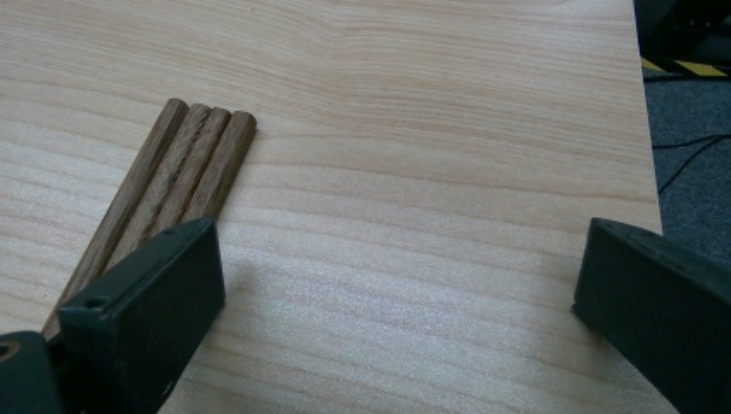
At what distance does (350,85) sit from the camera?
0.426 ft

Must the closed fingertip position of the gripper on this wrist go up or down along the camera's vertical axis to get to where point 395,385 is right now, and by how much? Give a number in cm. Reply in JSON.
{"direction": "down", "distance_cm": 3.3}

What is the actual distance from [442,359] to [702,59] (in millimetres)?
1236

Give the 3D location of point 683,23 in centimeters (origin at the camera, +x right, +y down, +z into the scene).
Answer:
(80.6, -46.4, 93.6)

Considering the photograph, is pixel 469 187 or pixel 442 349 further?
pixel 469 187

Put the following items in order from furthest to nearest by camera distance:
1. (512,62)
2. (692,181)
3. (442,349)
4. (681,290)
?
(692,181) → (512,62) → (442,349) → (681,290)

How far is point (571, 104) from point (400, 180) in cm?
6.6

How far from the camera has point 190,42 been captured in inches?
5.53

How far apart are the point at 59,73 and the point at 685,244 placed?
95.0cm

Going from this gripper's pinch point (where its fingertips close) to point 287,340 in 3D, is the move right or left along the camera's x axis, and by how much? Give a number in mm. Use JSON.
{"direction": "left", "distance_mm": 28}

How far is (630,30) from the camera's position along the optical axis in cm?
14.2

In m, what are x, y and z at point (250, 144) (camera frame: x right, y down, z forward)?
(-0.036, -0.020, 0.118)

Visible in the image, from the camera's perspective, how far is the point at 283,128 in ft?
0.40

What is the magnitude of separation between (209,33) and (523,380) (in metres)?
0.15

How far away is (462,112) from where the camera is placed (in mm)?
124

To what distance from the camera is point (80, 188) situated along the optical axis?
0.11m

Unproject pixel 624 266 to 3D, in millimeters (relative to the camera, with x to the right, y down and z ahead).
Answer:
(52, 12, 73)

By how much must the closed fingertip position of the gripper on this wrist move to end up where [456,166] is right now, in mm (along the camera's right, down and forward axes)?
(19, -21, 2)

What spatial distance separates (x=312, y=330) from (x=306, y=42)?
4.10 inches

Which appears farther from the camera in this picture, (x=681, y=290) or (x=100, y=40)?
(x=100, y=40)

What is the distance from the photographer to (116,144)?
11.9 cm

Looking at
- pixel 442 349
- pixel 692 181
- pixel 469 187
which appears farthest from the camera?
pixel 692 181

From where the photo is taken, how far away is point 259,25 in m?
0.14

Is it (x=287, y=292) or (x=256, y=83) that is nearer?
(x=287, y=292)

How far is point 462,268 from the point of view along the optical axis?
0.10m

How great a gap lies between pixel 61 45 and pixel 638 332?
0.20 meters

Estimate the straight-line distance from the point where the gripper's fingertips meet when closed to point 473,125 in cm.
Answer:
4.5
